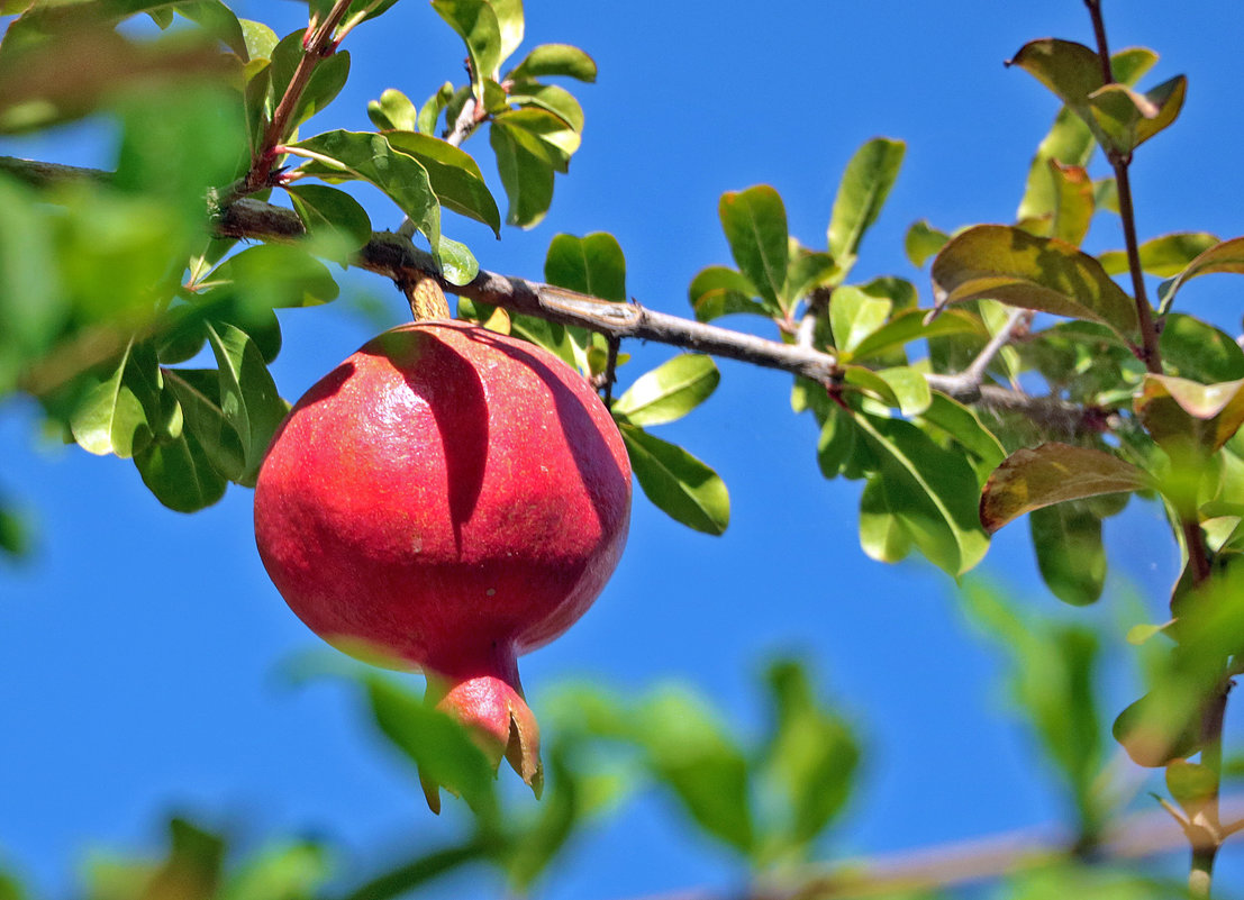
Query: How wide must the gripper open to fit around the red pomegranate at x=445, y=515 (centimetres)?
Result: 7.9 centimetres
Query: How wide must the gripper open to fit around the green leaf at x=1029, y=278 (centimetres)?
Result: 1.7 centimetres
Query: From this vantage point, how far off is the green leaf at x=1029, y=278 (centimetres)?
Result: 46.5 centimetres
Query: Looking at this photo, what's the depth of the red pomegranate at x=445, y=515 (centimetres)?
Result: 39.7 centimetres
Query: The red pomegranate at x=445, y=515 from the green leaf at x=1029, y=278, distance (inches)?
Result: 6.2 inches
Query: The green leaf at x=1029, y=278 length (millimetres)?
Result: 48 millimetres
